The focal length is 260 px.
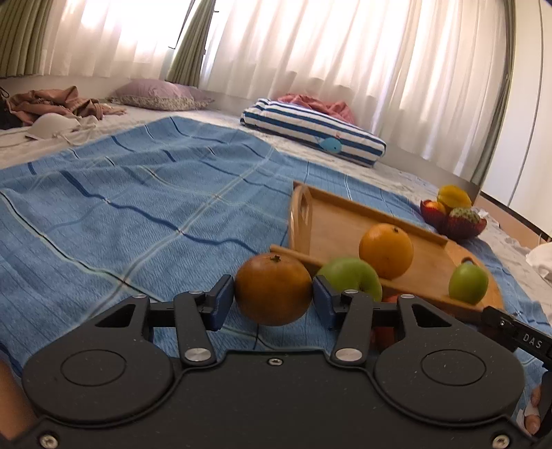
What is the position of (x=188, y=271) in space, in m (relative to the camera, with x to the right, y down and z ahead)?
(-0.072, 0.044, 0.202)

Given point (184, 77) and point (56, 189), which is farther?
point (184, 77)

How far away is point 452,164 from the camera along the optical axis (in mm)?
1530

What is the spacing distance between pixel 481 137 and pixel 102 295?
2.185 m

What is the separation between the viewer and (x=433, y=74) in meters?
1.350

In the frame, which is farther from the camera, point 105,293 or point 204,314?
point 105,293

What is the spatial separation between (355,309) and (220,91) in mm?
1861

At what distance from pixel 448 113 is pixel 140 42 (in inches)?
79.73

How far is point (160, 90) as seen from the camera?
114.3cm

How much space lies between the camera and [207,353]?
0.201 ft

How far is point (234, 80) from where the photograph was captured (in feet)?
5.264

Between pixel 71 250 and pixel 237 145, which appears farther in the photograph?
pixel 237 145

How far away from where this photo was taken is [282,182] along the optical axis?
0.495 metres

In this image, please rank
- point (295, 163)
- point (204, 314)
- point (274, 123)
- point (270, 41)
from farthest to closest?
point (270, 41), point (274, 123), point (295, 163), point (204, 314)

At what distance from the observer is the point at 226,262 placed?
225 millimetres

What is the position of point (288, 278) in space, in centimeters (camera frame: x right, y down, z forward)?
(0.7, 3.2, 13.4)

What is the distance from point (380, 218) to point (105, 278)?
1.465ft

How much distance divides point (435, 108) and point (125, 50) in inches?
77.92

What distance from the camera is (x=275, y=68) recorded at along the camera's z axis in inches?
60.50

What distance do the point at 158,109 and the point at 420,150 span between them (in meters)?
1.661

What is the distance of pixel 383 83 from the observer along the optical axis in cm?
145.1

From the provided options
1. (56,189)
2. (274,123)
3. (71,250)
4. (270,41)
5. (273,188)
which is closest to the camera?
(71,250)

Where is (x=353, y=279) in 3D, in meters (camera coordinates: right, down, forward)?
(0.059, 0.047, 0.186)
